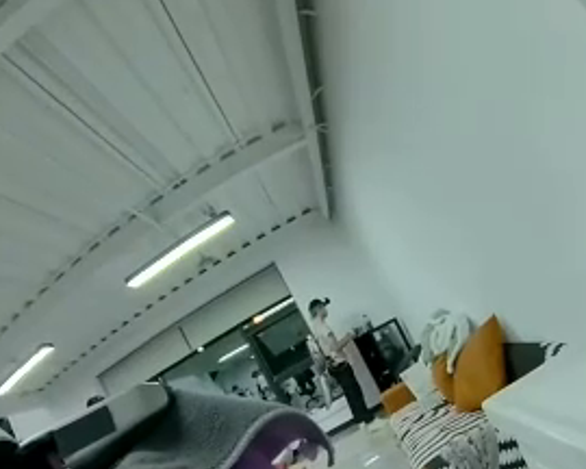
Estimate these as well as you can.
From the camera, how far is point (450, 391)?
The estimated depth of point (450, 391) from the camera is 1.56 metres.
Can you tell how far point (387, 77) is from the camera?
From the viewpoint of this photo, point (387, 77) is 1.44 metres away.
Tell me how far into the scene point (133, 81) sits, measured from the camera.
Point (133, 81) sits 1.95 metres from the camera.
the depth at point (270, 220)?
The scene depth at point (270, 220) is 4.35 metres.
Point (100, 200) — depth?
By my estimate, point (100, 200) is 2.59 metres from the camera.
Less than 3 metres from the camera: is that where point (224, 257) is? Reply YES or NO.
NO
